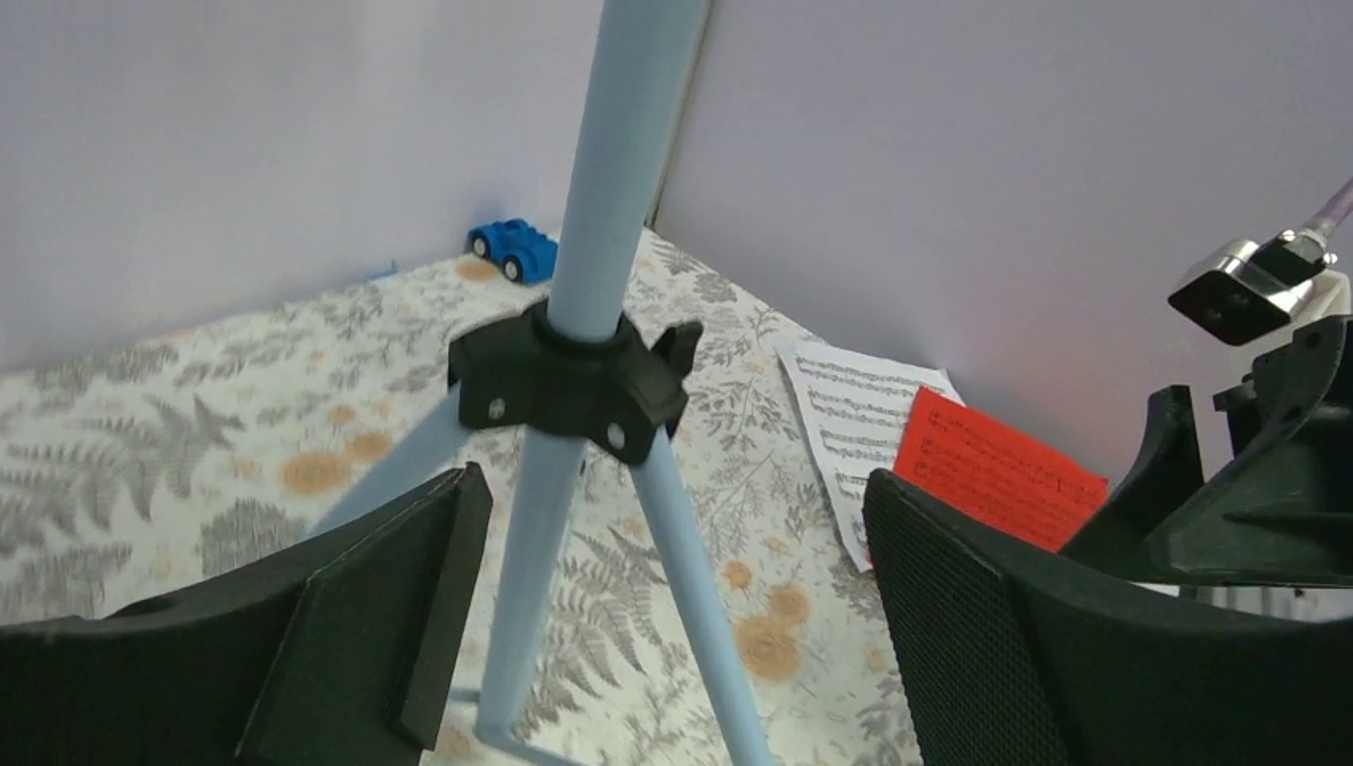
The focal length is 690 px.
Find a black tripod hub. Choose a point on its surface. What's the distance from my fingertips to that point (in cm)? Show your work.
Where the fingertips would meet: at (669, 476), depth ≈ 14.9 cm
Black tripod hub: at (570, 377), depth ≈ 17.5 cm
Forward = object depth − fingertip depth = 17.5 − 14.9 = 2.6 cm
Right of the fingertips ≈ -2.6 cm
Down from the fingertips ≈ -2.2 cm
Distance = √(forward² + right² + down²) = √(2.6² + (-2.6)² + (-2.2)²) = 4.3 cm
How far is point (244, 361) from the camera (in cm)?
50.5
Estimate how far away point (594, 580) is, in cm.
44.3
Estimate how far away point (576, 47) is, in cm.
67.4
